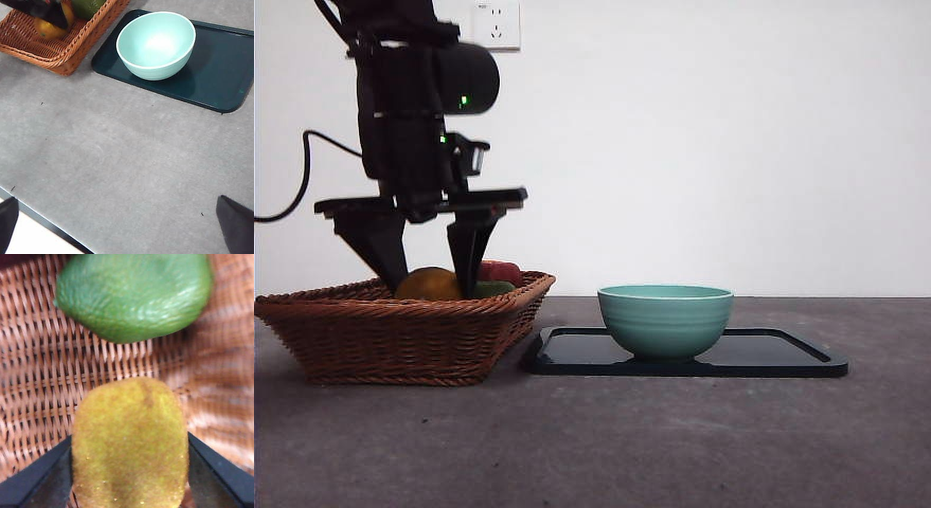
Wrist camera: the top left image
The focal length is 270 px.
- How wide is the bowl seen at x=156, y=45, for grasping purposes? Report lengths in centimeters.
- Around 12.0 cm.
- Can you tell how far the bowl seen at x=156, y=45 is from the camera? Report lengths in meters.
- Around 0.467 m.
